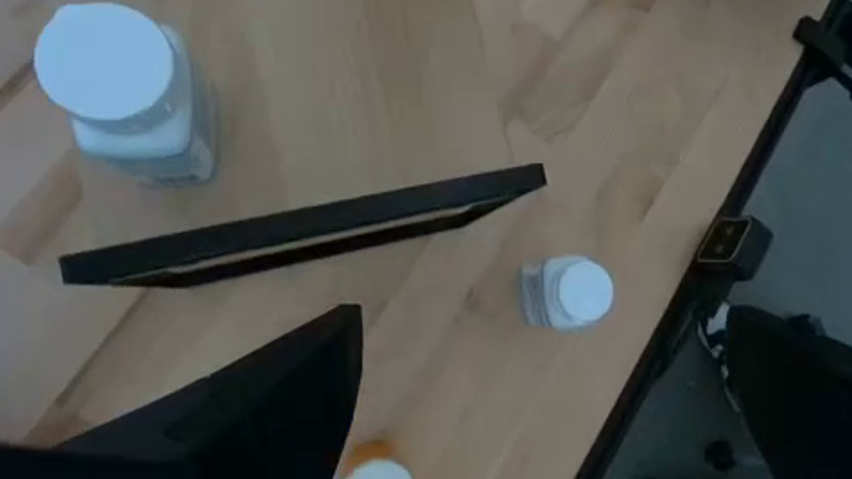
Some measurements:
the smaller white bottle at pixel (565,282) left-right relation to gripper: right
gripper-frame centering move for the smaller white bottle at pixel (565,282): 3.1 cm right, then 10.4 cm down
